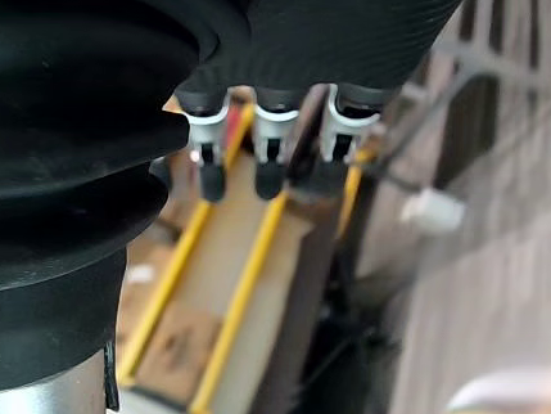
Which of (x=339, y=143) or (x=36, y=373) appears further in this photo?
(x=339, y=143)

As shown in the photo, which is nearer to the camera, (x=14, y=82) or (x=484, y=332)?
(x=14, y=82)

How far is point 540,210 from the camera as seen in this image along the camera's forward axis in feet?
3.27

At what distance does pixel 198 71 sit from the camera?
0.284ft

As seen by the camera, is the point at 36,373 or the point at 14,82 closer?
the point at 14,82

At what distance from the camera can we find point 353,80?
0.316 feet

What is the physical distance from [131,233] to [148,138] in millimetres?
18

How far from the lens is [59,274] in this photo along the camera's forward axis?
0.199 ft

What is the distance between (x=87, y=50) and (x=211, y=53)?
27mm

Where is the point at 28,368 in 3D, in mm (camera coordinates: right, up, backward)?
(-49, -32, -69)

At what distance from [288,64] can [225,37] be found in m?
0.02

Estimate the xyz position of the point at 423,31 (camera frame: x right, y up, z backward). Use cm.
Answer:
(2.8, 3.3, -8.2)

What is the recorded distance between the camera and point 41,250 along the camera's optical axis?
0.06m

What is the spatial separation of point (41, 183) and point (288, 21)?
0.170 feet

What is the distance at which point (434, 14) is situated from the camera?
78 mm

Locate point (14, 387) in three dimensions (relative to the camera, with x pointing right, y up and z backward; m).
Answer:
(-0.052, -0.036, -0.069)

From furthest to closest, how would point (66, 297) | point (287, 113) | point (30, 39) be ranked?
1. point (287, 113)
2. point (66, 297)
3. point (30, 39)

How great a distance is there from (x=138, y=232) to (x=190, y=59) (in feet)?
0.10

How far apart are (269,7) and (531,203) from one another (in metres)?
1.14

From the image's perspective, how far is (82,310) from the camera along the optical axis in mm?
72

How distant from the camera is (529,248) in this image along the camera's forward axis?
0.97 metres

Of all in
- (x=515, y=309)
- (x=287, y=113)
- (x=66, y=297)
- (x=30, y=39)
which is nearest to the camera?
(x=30, y=39)

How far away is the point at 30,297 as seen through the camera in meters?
0.06
